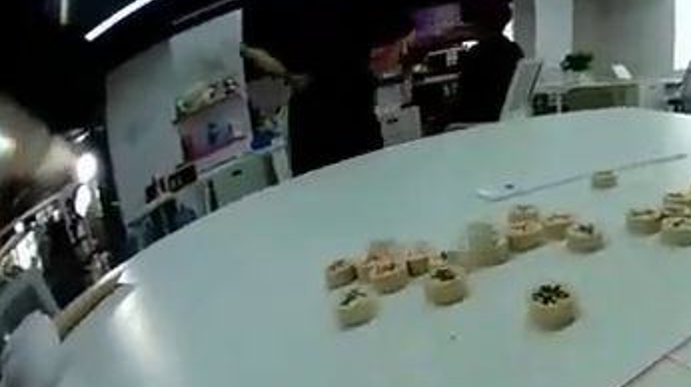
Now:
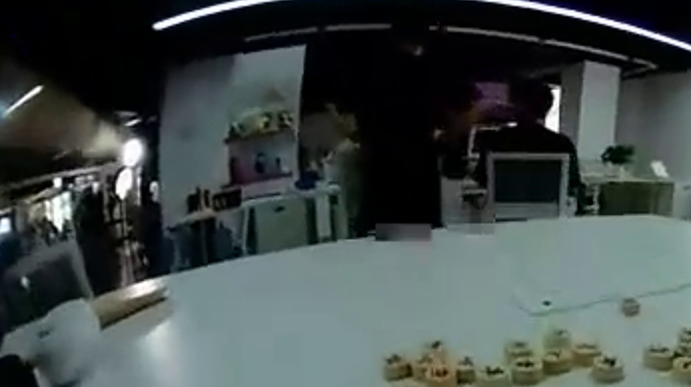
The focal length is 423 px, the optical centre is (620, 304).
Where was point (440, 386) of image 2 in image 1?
[388, 282]
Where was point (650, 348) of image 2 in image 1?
[632, 211]
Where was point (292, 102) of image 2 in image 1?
[234, 67]
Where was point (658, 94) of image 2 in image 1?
[613, 1]
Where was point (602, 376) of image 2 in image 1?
[578, 245]
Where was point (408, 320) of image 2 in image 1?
[358, 227]
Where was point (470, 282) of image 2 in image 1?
[426, 182]
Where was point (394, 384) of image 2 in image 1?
[339, 290]
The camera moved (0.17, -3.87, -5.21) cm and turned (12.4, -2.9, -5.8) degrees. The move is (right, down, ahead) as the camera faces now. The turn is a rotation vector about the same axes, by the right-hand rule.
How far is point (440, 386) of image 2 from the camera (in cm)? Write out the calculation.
Same point in image 1: (388, 282)
Lens distortion: too large to triangulate
Depth by eye ≈ 29.9 cm
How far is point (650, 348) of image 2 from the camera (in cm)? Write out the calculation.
Same point in image 1: (632, 211)
Lens distortion: small
Corrected for the turn = (632, 211) rotated by (-12.4, 2.9, 5.8) degrees = (658, 306)
Parallax in y = 306 − 348 = -42 px
Pixels from centre = 306 − 304 = 2 px
Depth = (focal length × move down − pixels from centre × move ahead) ÷ parallax = (423 × (-3.87) − 2 × (-5.21)) ÷ (-42) = (-1637.01 − (-10.42)) ÷ (-42) = -1626.59 ÷ (-42) = 38.7 cm
